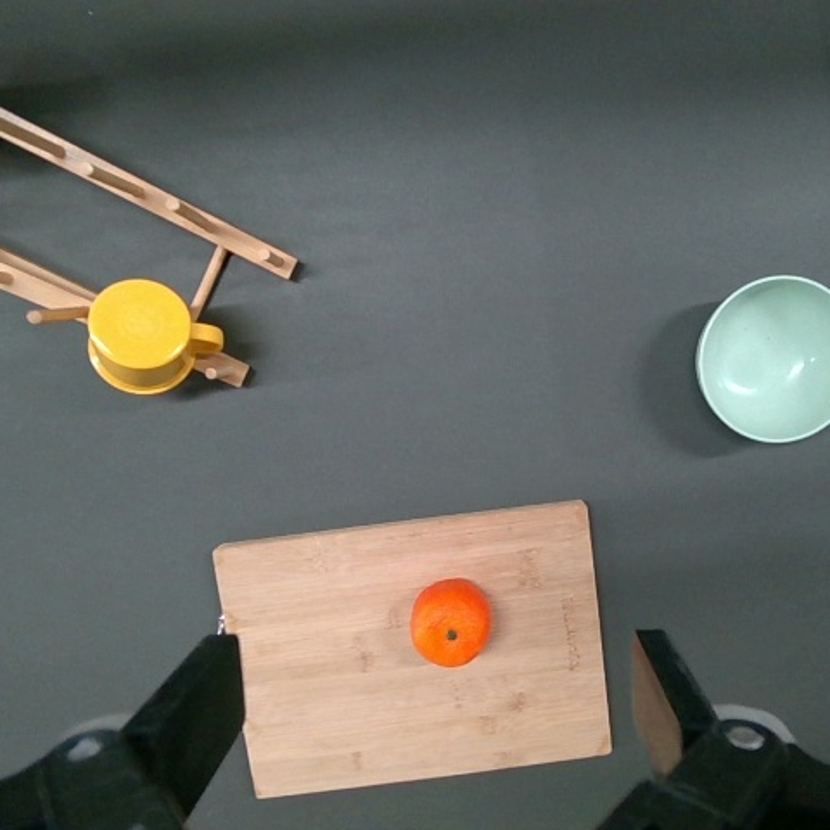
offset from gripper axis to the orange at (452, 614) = 1 cm to the left, 12 cm down
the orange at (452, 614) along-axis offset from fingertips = 36 cm
